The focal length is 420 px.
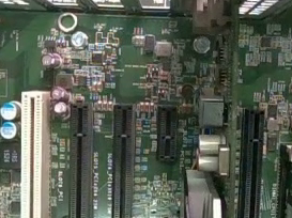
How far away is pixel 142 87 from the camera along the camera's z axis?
0.670 feet

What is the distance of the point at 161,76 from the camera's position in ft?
0.667

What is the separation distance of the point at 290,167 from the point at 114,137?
0.085 meters

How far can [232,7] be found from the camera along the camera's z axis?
159 millimetres

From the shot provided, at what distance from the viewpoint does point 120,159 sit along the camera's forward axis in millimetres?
206

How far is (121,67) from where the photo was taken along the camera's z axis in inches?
8.03

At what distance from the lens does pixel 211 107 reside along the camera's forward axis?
7.10 inches

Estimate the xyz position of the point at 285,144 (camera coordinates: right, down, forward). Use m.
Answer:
(0.068, 0.018, 0.202)

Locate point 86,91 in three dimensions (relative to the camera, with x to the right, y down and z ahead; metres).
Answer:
(-0.028, -0.008, 0.205)

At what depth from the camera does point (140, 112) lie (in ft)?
0.672

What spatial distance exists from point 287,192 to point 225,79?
6.4cm

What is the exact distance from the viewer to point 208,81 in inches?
7.97

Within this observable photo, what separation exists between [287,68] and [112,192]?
10.4cm

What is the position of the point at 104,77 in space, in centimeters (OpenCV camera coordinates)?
(-2.0, -1.5, 20.5)

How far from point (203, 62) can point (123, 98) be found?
0.042 m

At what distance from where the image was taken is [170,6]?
0.182 m

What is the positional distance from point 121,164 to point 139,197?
0.019 m

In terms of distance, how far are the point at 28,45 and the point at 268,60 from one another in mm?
115
